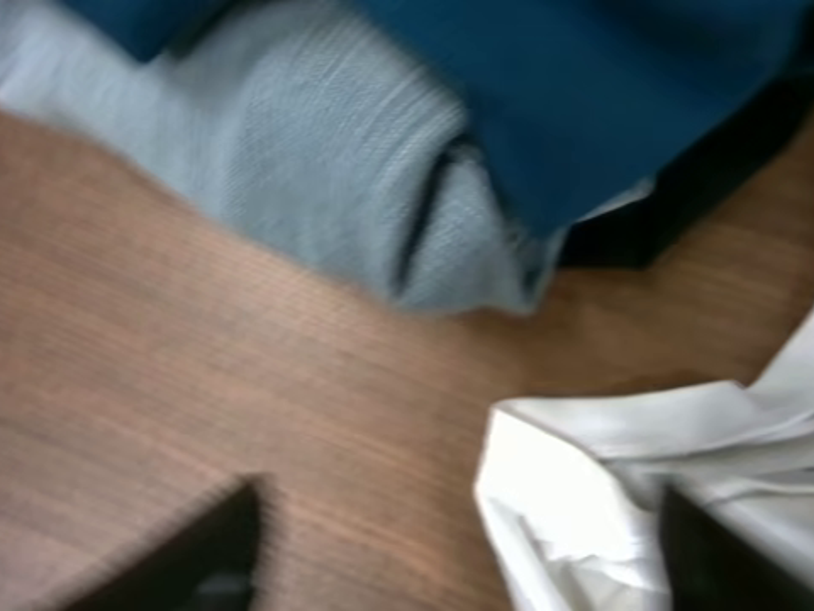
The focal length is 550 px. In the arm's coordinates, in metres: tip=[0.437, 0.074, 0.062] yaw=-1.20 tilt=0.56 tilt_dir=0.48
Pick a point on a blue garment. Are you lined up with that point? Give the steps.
Blue garment: pixel (596, 82)
Where the gripper would land: (477, 443)
Gap right in the image: about 0.023 m
Gap up in the image: about 0.069 m
Image right, in the arm's axes = (cos(yaw), sin(yaw)) = (cos(-1.20), sin(-1.20)) = (0.362, -0.932)
Image up, in the arm's axes = (-sin(yaw), cos(yaw)) = (0.932, 0.362)
Move = gap right * image right + gap up * image up = 0.023 * (0.362, -0.932) + 0.069 * (0.932, 0.362) = (0.073, 0.004) m
New position = tip + move = (0.437, 0.074) + (0.073, 0.004) = (0.510, 0.078) m
Distance to move = sqrt(0.073^2 + 0.004^2) = 0.073 m
Lined up (within 0.02 m)? 0.073 >= 0.02, so no
